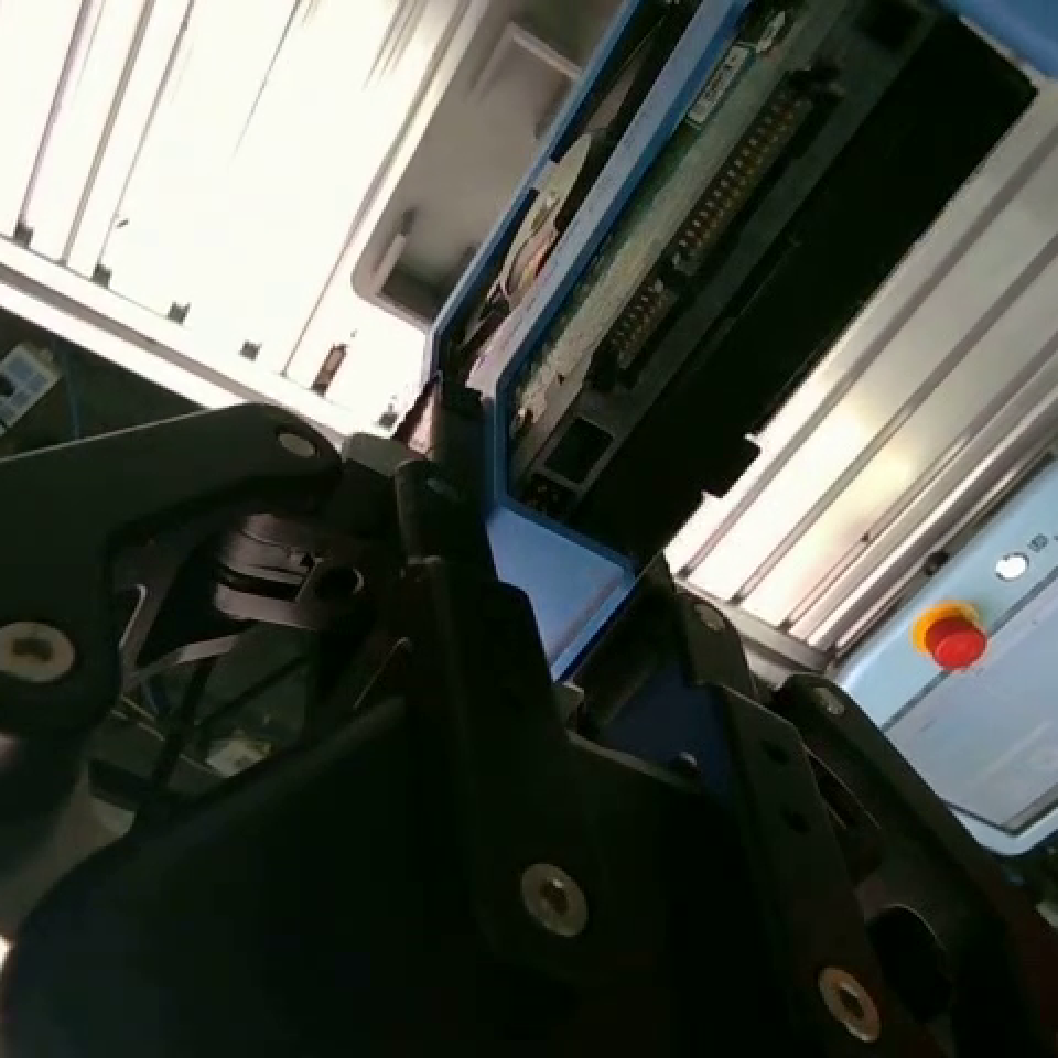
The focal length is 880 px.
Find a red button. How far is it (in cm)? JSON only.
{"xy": [957, 644], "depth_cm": 47.5}
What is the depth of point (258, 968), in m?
0.06
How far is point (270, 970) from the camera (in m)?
0.06
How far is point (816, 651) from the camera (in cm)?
55.6
